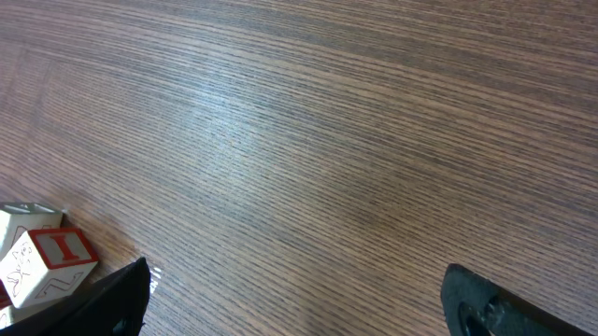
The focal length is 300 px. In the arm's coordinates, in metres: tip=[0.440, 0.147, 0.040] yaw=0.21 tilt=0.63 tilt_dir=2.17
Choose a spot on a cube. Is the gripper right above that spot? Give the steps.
Cube: pixel (49, 262)
Where the gripper would land: (324, 256)
Gap right in the image ≈ -0.144 m
Gap up in the image ≈ -0.008 m
Image right, in the arm's axes = (cos(yaw), sin(yaw)) = (cos(0.21), sin(0.21)) = (0.978, 0.208)
Image up, in the arm's axes = (-sin(yaw), cos(yaw)) = (-0.208, 0.978)
Move = gap right × image right + gap up × image up = -0.144 × (0.978, 0.208) + (-0.008) × (-0.208, 0.978) = (-0.139, -0.038) m
Goal = tip + move = (0.440, 0.147) + (-0.139, -0.038) = (0.301, 0.109) m
Length of the move = √((-0.139)² + (-0.038)²) = 0.144 m
Lined up (within 0.02 m)? 0.144 ≥ 0.02, so no
